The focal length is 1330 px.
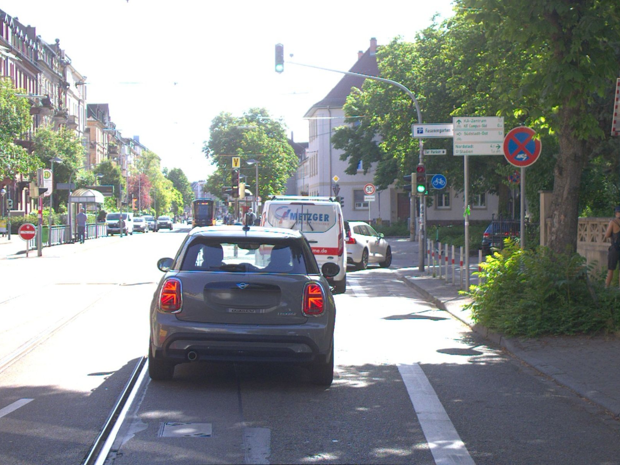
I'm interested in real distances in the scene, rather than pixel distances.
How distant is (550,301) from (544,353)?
4.58 ft

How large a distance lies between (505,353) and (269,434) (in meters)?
7.46

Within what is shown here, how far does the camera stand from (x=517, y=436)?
995 centimetres

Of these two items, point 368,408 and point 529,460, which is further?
point 368,408

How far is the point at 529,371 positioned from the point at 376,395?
11.5ft

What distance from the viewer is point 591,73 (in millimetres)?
17281

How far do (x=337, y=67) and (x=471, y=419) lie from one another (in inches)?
1110

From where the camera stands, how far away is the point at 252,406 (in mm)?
10809

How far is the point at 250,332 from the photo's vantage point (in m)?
11.5

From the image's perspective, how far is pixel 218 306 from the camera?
36.9ft

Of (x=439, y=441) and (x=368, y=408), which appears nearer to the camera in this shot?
(x=439, y=441)

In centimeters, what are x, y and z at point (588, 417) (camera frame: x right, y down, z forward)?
(229, 151, 1095)

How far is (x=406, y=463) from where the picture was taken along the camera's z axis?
8.45m

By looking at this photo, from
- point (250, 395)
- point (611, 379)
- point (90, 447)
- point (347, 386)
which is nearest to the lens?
point (90, 447)

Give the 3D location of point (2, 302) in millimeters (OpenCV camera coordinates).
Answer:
(-5379, 1218, 23172)

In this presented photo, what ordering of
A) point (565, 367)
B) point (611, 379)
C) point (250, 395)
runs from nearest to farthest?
point (250, 395) < point (611, 379) < point (565, 367)

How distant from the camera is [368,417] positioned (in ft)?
34.5

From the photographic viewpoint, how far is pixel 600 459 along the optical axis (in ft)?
29.6

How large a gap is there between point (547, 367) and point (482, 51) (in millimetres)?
33720

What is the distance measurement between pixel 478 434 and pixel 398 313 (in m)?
13.0

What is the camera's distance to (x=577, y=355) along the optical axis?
51.3 feet

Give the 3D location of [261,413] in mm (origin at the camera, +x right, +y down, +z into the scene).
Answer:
(-383, 1413, 10443)
